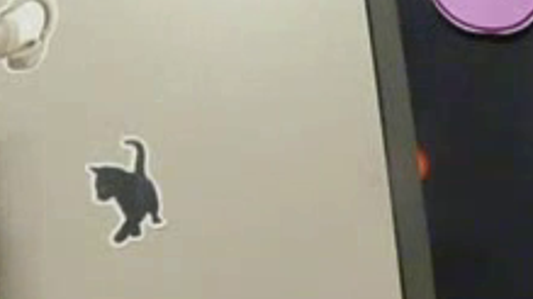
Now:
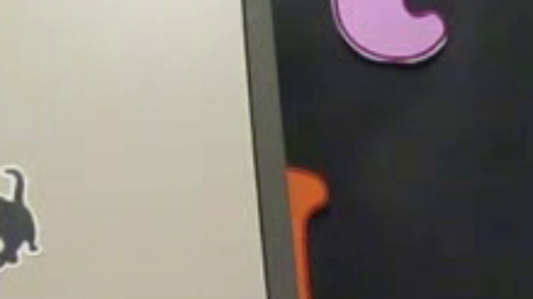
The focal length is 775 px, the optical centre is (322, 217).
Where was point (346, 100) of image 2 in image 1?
[449, 71]
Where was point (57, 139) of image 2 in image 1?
[171, 110]
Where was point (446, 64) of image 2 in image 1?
out of view
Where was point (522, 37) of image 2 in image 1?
out of view
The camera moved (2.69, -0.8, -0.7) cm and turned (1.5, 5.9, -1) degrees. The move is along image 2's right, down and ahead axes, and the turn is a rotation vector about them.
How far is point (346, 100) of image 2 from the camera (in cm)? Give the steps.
Match in image 1: (449, 71)
Lens distortion: too large to triangulate
Estimated depth ~ 93.4 cm
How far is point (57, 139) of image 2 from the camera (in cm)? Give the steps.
Match in image 1: (171, 110)
Lens distortion: too large to triangulate
Estimated depth ~ 40.5 cm
